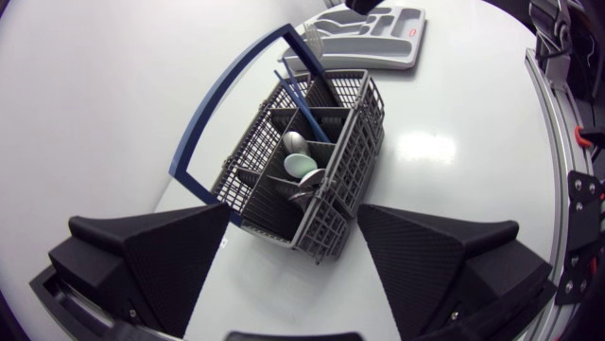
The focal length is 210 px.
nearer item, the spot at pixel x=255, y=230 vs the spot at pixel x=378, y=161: spot at pixel x=255, y=230
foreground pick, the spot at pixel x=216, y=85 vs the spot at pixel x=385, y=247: spot at pixel x=385, y=247
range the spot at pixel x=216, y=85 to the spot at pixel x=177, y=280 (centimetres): 15.3
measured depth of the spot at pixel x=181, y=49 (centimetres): 57.9
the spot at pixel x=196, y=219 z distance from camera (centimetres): 7.7
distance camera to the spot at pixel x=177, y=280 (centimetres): 6.0
